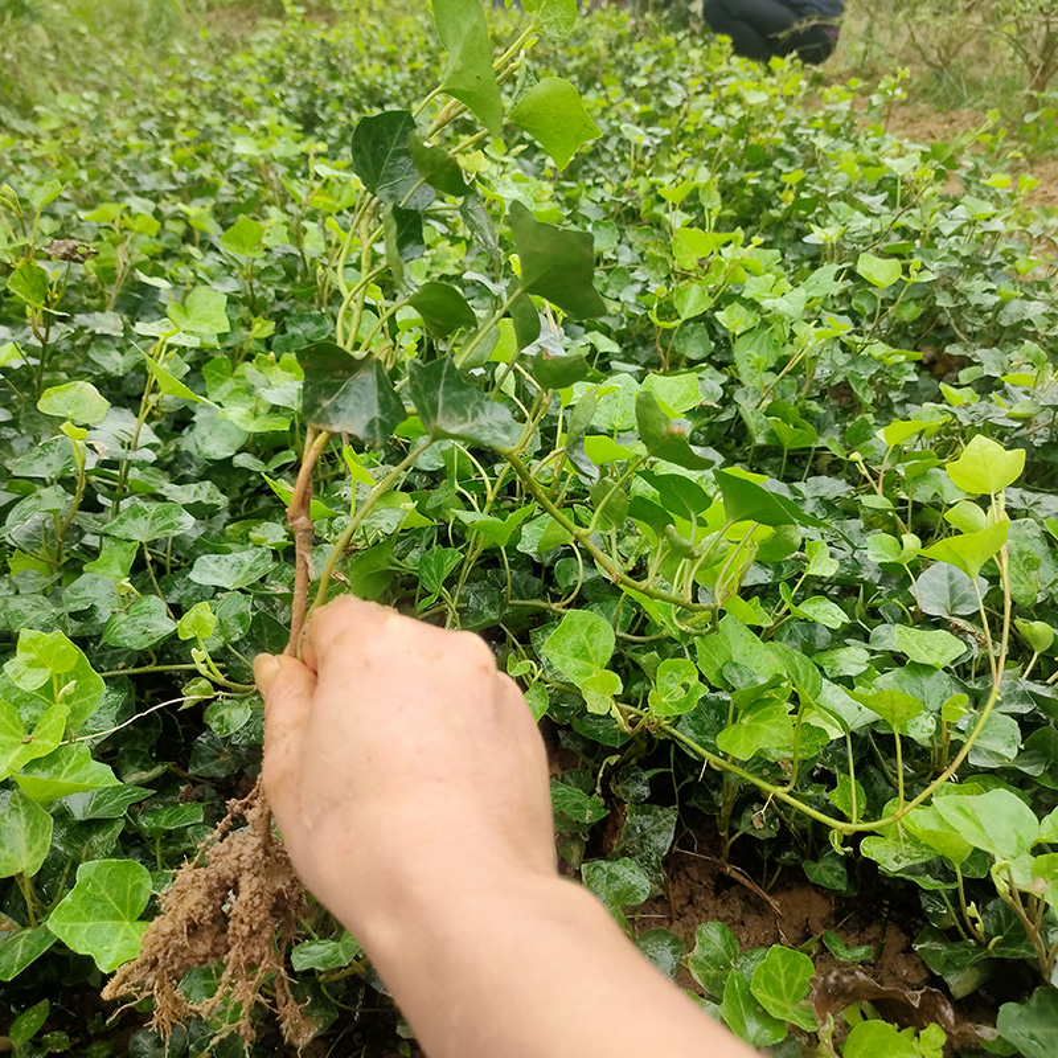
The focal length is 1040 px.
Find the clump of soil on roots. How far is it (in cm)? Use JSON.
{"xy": [222, 927], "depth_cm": 30.6}
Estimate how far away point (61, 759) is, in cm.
30.9
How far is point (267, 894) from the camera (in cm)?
30.1
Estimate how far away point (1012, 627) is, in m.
0.42
